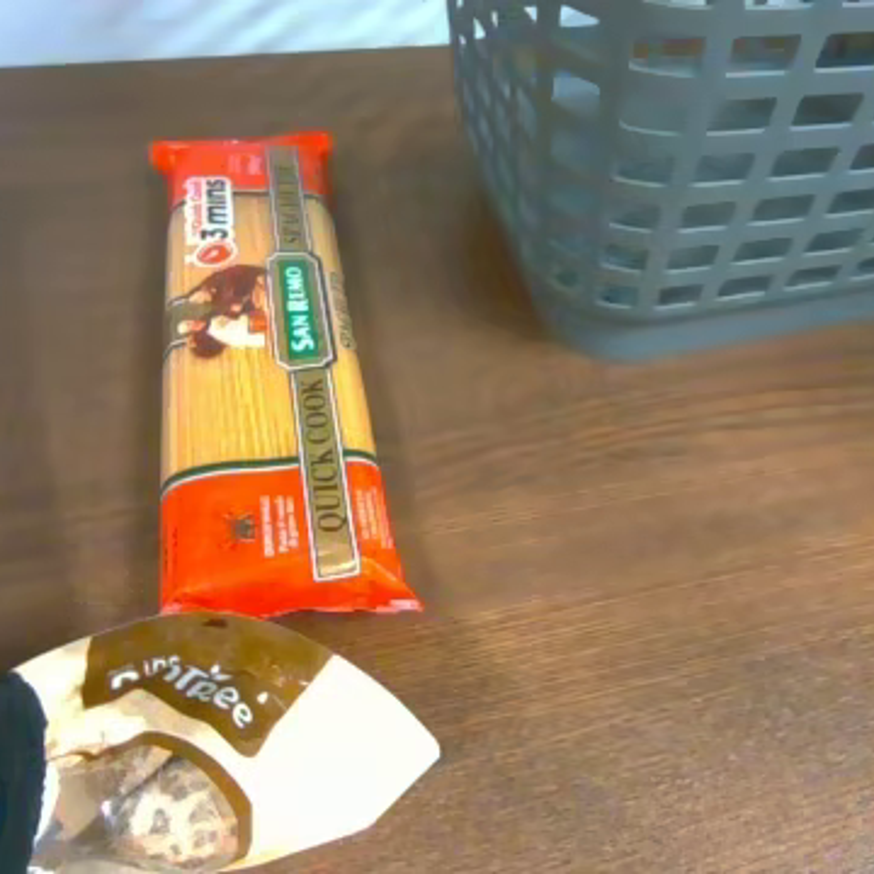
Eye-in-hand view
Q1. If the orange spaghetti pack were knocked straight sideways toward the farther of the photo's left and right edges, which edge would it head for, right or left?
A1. Right.

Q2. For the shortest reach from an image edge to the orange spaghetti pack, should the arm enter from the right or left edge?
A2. Left.

